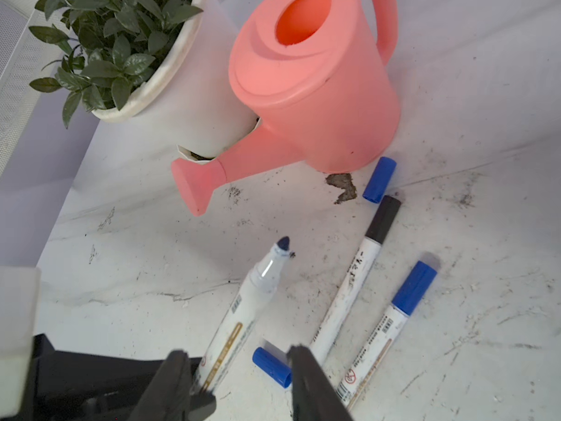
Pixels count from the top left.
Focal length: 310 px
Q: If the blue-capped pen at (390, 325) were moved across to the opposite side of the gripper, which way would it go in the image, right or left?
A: left
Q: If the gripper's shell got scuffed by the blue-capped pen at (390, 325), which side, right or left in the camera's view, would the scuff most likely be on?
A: right
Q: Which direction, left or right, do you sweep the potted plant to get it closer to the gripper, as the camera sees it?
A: right
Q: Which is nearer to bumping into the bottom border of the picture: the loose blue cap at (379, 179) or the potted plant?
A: the loose blue cap
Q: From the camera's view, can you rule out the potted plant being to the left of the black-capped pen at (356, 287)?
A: no
